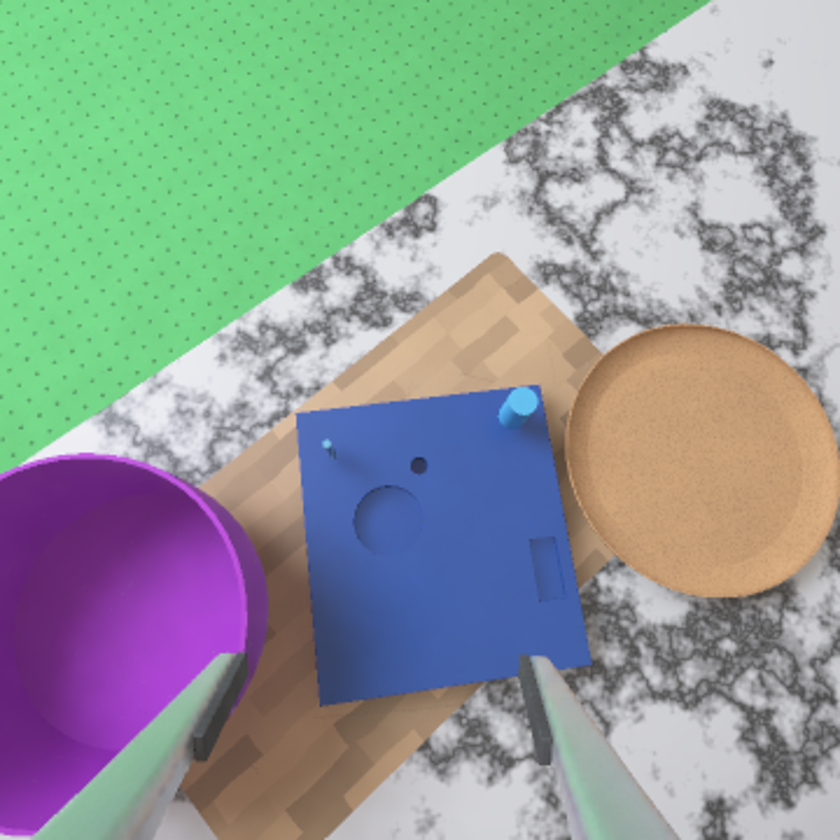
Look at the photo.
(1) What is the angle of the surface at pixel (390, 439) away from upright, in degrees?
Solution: 90°
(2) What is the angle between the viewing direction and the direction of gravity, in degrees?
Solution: 14°
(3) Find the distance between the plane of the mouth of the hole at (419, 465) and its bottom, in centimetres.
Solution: 1 centimeter
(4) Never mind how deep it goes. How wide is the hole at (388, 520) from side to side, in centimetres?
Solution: 5 centimeters
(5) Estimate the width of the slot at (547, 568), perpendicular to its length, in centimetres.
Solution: 2 centimeters
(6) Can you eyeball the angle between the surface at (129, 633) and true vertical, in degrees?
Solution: 90°
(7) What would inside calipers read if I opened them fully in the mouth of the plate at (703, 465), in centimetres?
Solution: 19 centimeters
